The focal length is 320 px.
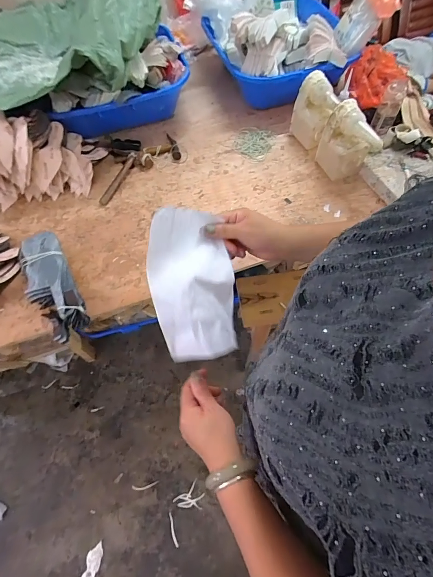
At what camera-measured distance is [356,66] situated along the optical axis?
1.22 m

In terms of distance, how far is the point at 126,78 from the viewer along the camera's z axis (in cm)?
103.4

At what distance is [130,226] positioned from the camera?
3.346 ft

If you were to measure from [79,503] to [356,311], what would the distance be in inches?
58.09

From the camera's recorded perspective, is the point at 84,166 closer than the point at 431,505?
No

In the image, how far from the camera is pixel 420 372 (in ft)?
0.64

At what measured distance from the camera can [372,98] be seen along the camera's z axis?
3.744 ft

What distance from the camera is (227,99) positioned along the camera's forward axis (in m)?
1.34

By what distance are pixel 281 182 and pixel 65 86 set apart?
2.525 feet

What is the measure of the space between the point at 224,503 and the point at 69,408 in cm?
128.3

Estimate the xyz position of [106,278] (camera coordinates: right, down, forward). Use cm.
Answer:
(-32.6, -2.8, 93.1)

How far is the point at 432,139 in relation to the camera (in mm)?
1046

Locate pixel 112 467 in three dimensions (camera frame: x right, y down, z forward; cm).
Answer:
(-43.7, 75.6, 133.1)

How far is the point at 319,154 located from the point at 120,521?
5.115 feet

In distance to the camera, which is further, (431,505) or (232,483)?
(232,483)

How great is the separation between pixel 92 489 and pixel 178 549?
16.15 inches

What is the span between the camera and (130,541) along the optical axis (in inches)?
46.64

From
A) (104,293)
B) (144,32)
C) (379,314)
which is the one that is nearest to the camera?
(379,314)

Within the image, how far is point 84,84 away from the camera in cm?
101.9

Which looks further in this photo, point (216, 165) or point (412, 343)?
point (216, 165)

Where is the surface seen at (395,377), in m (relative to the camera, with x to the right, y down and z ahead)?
(0.116, 0.058, 0.204)

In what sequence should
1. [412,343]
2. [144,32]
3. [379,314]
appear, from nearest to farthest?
[412,343]
[379,314]
[144,32]

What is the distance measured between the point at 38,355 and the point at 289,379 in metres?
1.40
